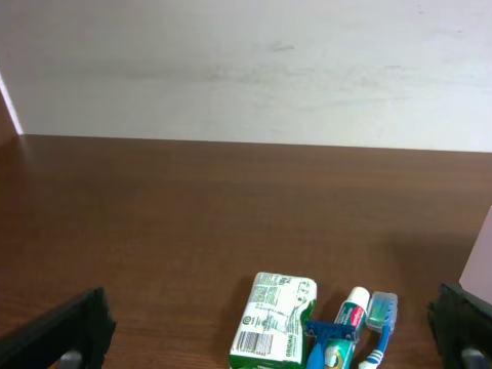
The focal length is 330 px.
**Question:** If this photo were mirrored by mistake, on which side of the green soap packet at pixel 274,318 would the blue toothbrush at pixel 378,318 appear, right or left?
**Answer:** Left.

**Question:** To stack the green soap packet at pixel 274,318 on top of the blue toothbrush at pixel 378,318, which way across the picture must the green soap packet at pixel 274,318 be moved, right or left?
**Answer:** Right.

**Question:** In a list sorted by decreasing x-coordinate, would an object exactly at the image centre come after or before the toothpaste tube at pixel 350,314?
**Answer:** After.

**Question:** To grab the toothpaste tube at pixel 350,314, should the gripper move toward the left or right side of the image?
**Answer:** Right.

